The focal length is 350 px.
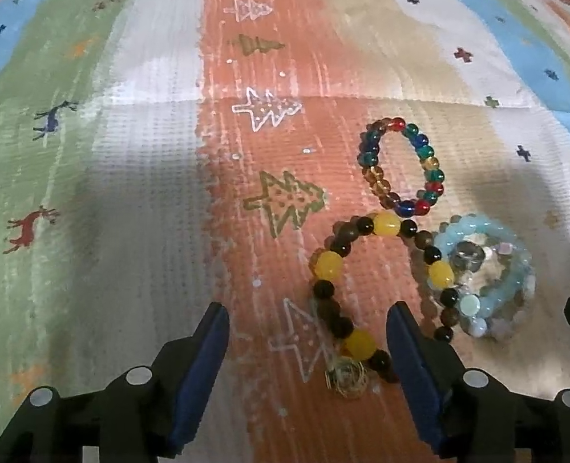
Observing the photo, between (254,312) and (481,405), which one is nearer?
(481,405)

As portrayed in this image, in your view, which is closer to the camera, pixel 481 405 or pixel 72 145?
pixel 481 405

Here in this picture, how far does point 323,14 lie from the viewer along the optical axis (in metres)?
0.270

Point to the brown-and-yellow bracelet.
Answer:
(377, 281)

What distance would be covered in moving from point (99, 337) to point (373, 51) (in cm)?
27.5

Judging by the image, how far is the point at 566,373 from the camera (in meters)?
0.151

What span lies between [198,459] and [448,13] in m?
0.451

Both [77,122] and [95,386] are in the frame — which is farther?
[77,122]

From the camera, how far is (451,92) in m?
0.242

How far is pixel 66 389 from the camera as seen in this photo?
12.5cm

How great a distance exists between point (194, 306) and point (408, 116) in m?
0.183

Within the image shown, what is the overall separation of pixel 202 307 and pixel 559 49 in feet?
1.886

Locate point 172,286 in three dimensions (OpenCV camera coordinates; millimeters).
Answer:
(-52, 25, 154)

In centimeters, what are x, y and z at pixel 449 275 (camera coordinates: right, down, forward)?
(8.0, 2.2, 15.8)

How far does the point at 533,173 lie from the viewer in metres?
0.217

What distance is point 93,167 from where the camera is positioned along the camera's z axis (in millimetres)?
175

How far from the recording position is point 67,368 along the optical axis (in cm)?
12.9

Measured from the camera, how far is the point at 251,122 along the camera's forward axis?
0.202m
